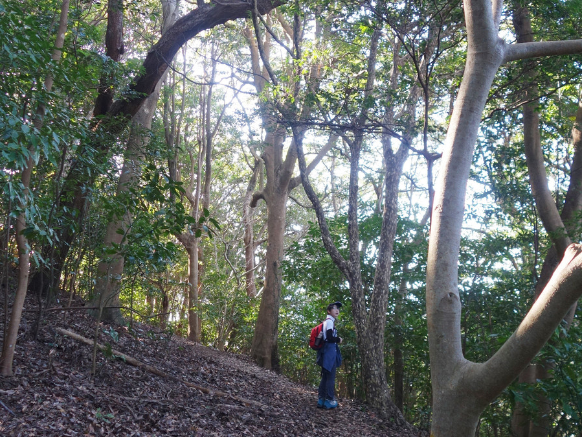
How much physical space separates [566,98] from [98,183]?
27.2 feet

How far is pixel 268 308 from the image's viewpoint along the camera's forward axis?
11.7m

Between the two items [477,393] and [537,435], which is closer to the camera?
[477,393]

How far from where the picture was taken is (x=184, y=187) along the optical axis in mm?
16516

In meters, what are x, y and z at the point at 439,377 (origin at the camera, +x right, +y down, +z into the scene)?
(0.99, 1.07, 3.22)

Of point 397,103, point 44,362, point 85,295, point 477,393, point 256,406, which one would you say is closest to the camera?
point 477,393

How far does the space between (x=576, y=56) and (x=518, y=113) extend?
1.39 metres

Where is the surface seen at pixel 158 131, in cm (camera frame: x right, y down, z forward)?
(-224, -146, 805)

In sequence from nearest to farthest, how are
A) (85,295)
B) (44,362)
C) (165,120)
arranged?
1. (44,362)
2. (85,295)
3. (165,120)

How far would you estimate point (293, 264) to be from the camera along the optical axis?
10572mm

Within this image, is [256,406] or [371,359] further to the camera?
[371,359]

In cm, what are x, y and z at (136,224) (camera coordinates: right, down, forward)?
(-163, 7, 504)

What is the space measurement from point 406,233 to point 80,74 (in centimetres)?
739

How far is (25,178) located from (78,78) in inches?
45.0

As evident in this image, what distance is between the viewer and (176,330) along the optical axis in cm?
1517

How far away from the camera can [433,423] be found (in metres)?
3.18

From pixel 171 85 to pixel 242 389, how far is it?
10.6 metres

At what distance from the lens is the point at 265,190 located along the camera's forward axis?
43.1 feet

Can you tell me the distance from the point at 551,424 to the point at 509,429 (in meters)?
0.72

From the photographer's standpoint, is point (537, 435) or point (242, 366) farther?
point (242, 366)

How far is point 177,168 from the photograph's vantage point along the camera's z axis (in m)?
14.2

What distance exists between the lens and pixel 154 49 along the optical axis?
8.64 metres

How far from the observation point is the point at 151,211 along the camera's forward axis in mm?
5255
